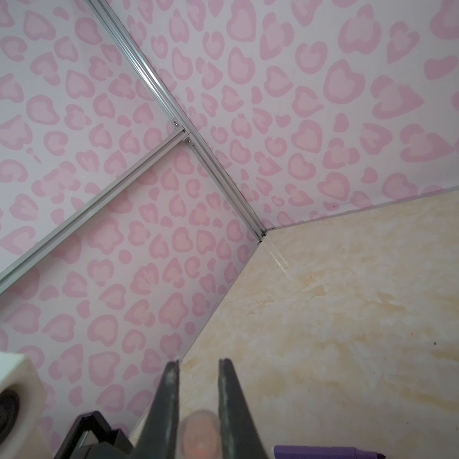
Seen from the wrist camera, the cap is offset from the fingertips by 0.002 m to the right.
